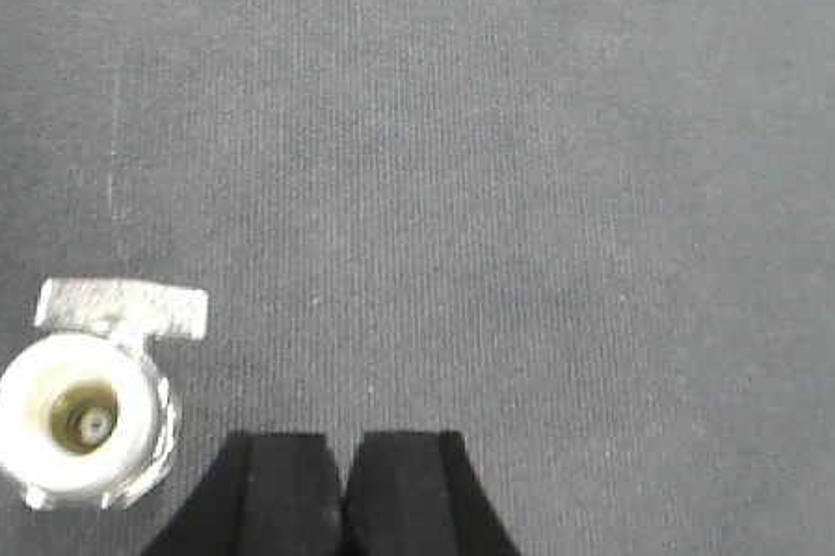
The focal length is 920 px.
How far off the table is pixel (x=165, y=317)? About 4.9 centimetres.
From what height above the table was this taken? About 31.2 centimetres.
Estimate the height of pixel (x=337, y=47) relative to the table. About 0.0 centimetres.
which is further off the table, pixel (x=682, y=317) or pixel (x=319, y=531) Pixel (x=319, y=531).
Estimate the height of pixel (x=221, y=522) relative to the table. About 21.9 centimetres.
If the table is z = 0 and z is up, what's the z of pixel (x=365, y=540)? About 22.2 centimetres.
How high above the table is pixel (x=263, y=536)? About 22.0 centimetres.
